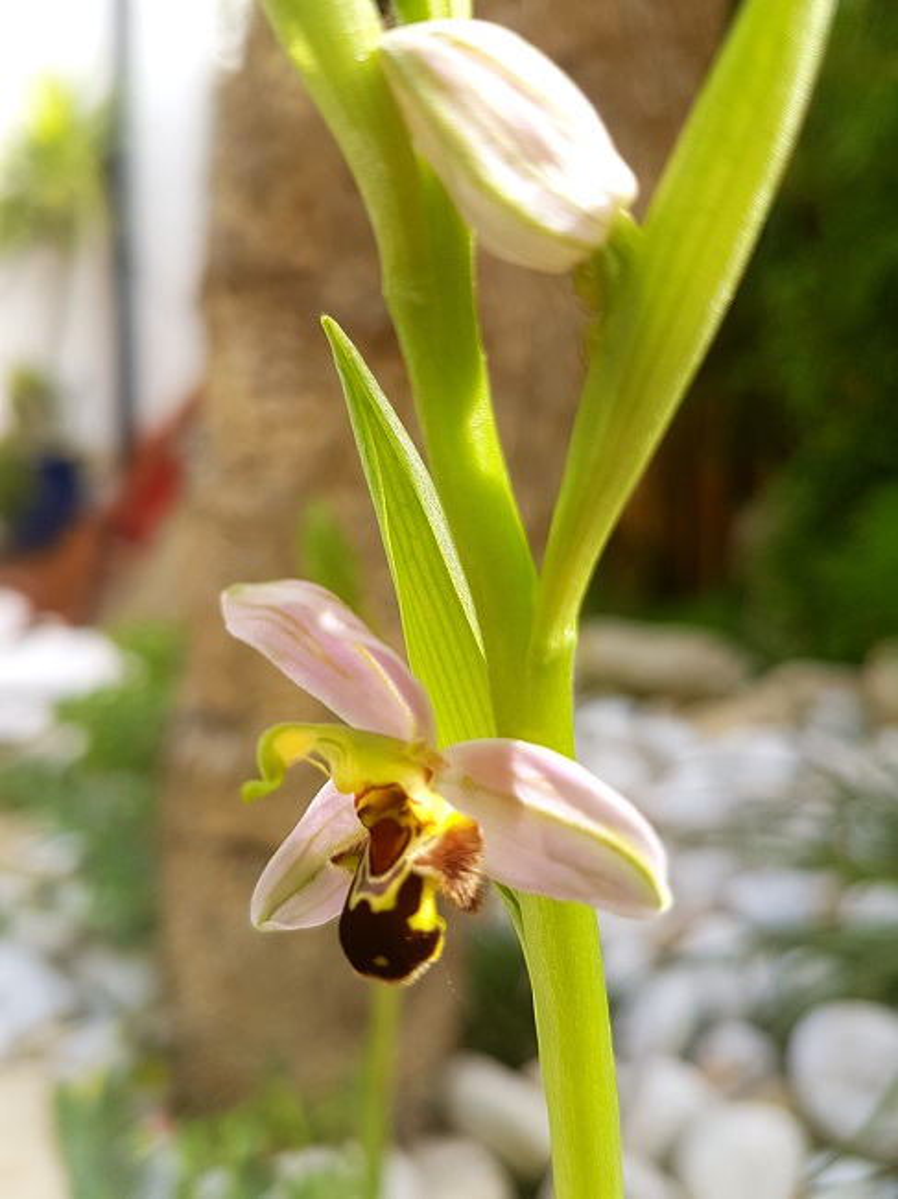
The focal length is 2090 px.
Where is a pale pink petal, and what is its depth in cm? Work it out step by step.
Location: (555, 827)
Endpoints: (443, 753), (668, 899)
Span in pixels = √((668 - 443)² + (899 - 753)²) = 268 px
Real span ≈ 1.4 cm
Depth = focal length × real span / span in pixels = 2090 × 1.4 / 268 = 10.9 cm
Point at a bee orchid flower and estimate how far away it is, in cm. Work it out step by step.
Location: (417, 801)
Endpoints: (222, 602), (646, 915)
Span in pixels = √((646 - 222)² + (915 - 602)²) = 527 px
Real span ≈ 3.0 cm
Depth = focal length × real span / span in pixels = 2090 × 3.0 / 527 = 11.9 cm
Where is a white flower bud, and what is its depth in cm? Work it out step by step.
Location: (509, 141)
Endpoints: (410, 24), (598, 246)
Span in pixels = √((598 - 410)² + (246 - 24)²) = 291 px
Real span ≈ 1.5 cm
Depth = focal length × real span / span in pixels = 2090 × 1.5 / 291 = 10.8 cm
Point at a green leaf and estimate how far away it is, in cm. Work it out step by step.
Location: (419, 554)
Endpoints: (327, 318), (474, 735)
Span in pixels = √((474 - 327)² + (735 - 318)²) = 442 px
Real span ≈ 2.5 cm
Depth = focal length × real span / span in pixels = 2090 × 2.5 / 442 = 11.8 cm
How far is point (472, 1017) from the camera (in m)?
0.345
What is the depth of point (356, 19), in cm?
11.5
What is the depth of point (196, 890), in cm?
32.7
